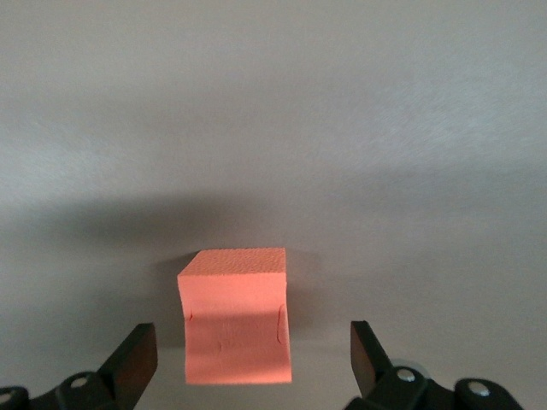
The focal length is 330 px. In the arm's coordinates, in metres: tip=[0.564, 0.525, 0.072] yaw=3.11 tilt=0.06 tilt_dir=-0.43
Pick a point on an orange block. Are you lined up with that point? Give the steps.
Orange block: at (237, 329)
Where the gripper would land: (257, 312)
Error right in the image ≈ -0.012 m
Error up in the image ≈ -0.010 m
Image right, in the arm's axes = (cos(yaw), sin(yaw)) = (cos(3.11), sin(3.11)) = (-1.000, 0.032)
Image up, in the arm's axes = (-sin(yaw), cos(yaw)) = (-0.032, -1.000)
Move = error right · image right + error up · image up = -0.012 · (-1.000, 0.032) + (-0.010) · (-0.032, -1.000) = (0.012, 0.010) m
Goal = tip + move = (0.564, 0.525) + (0.012, 0.010) = (0.576, 0.535) m
Length of the move = √(0.012² + 0.010²) = 0.016 m
Lined up (within 0.02 m)? 0.016 < 0.02, so yes
